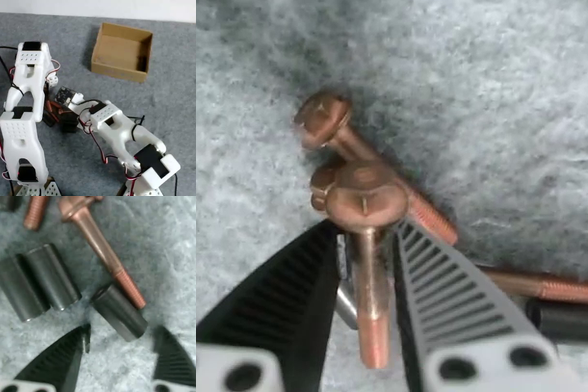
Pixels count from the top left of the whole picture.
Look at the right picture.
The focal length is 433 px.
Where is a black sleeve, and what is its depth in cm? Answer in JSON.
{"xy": [578, 323], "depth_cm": 17.2}
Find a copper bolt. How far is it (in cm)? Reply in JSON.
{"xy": [369, 269], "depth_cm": 12.1}
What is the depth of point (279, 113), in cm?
14.6
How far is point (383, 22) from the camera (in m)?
0.127
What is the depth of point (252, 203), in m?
0.167
